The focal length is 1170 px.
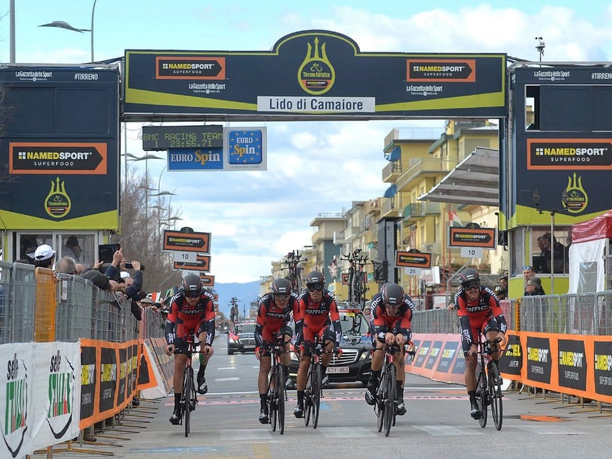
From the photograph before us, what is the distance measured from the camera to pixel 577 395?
17.0m

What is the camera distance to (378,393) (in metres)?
13.5

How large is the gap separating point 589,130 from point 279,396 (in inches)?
646

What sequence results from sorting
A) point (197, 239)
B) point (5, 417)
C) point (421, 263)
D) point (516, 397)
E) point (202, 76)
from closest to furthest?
point (5, 417), point (516, 397), point (202, 76), point (197, 239), point (421, 263)

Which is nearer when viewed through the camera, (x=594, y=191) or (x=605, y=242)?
(x=605, y=242)

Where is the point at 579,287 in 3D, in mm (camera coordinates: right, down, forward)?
(5514, 1165, 23612)

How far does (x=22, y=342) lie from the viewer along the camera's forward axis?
9357 mm

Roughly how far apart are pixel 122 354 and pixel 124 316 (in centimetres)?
78

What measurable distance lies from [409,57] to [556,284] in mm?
6370

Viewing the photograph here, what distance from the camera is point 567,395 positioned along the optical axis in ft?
58.8

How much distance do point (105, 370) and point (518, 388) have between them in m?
9.60

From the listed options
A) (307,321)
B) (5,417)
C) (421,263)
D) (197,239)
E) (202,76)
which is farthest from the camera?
(421,263)

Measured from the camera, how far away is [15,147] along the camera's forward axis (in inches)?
1042

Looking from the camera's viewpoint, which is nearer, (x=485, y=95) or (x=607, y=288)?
(x=607, y=288)

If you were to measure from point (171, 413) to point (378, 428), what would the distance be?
583 centimetres

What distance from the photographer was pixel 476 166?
34051 mm

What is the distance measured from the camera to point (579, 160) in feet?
91.6

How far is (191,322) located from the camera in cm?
1507

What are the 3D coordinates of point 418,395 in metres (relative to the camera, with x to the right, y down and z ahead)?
(2.02, 2.98, 21.12)

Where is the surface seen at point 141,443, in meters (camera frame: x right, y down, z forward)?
(-1.83, 2.39, 13.08)

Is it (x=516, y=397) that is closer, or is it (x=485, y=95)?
(x=516, y=397)

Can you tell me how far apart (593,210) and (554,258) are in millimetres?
1450

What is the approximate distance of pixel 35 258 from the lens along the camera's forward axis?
12.2 m
